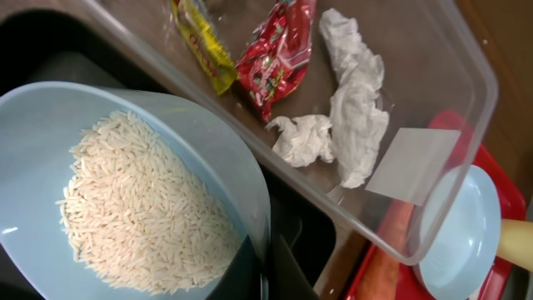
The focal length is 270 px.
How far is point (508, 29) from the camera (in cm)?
42.2
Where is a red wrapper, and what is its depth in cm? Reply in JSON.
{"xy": [272, 63], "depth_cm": 23.3}
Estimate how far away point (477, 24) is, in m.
0.391
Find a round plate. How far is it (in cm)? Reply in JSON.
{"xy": [454, 267], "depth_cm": 37.8}
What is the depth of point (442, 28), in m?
0.220
